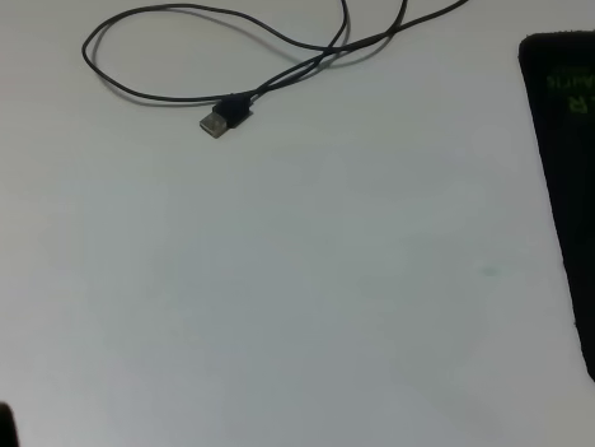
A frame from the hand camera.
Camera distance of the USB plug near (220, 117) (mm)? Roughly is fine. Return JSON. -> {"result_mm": 461}
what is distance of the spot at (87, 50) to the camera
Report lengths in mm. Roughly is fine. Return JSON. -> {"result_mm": 495}
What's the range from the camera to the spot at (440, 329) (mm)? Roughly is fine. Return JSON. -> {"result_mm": 387}
